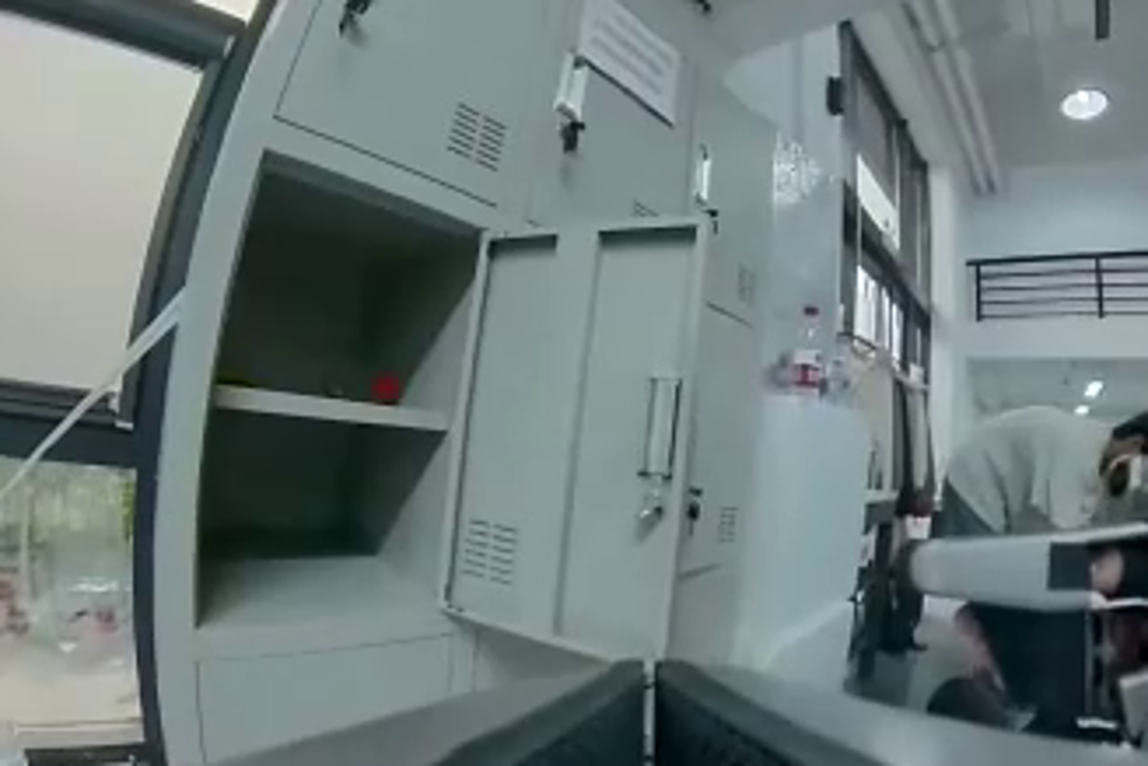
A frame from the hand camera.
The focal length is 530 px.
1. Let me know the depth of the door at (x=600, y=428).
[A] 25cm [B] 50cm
[B] 50cm
